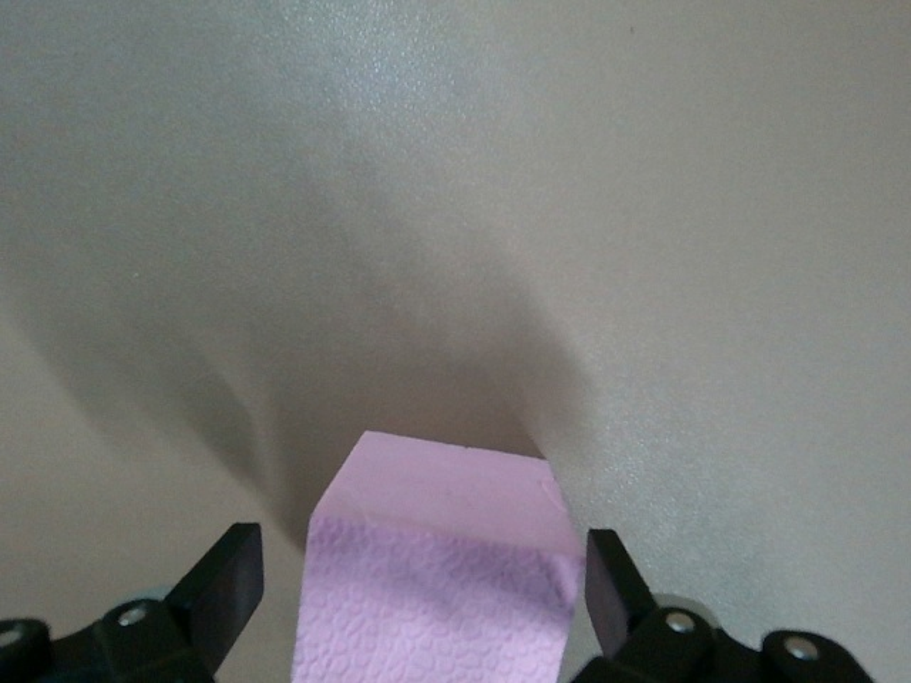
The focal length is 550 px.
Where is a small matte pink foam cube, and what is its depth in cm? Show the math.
Position in the image: (444, 562)
Edges: (307, 554), (578, 584)
Size in pixels = √((578 - 307)² + (584 - 554)²) = 273 px
Actual size ≈ 5.9 cm
Depth = focal length · actual size / size in pixels = 550 · 5.9 / 273 = 11.9 cm
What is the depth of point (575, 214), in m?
0.168
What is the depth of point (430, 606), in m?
0.120
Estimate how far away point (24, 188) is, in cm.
16.8
